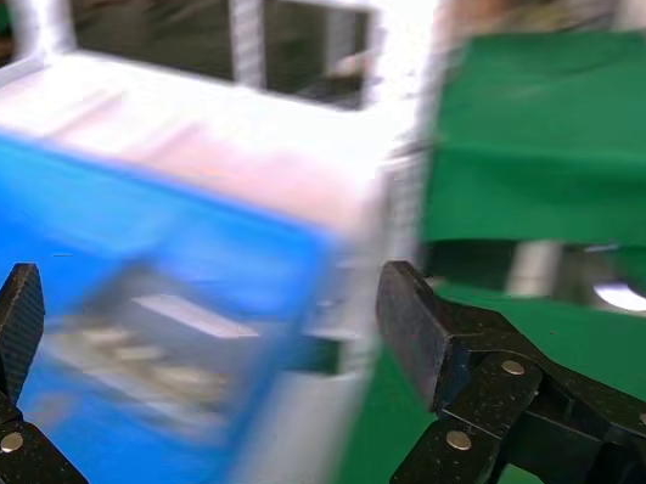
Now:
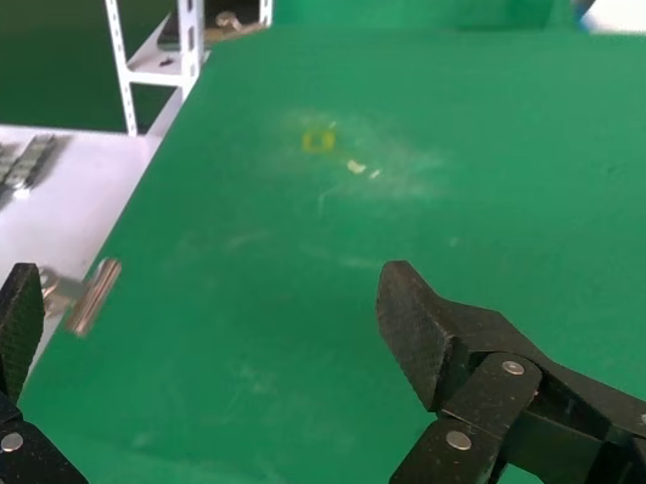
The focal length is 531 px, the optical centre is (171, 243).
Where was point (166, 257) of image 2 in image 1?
out of view
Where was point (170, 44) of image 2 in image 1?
hidden
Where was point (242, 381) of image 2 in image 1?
out of view
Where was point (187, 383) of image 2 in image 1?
out of view
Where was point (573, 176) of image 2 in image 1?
out of view
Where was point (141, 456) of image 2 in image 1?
out of view
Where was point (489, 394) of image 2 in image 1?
on the gripper
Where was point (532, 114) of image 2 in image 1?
out of view
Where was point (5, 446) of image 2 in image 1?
on the gripper
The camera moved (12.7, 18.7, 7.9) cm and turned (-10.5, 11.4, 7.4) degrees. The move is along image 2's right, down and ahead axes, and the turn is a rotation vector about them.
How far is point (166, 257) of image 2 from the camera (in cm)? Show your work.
Same point in image 1: out of view, so can't triangulate
Estimated depth ≈ 44.1 cm
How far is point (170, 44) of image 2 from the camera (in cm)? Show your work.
Same point in image 1: hidden, so can't triangulate
Estimated depth ≈ 194.7 cm
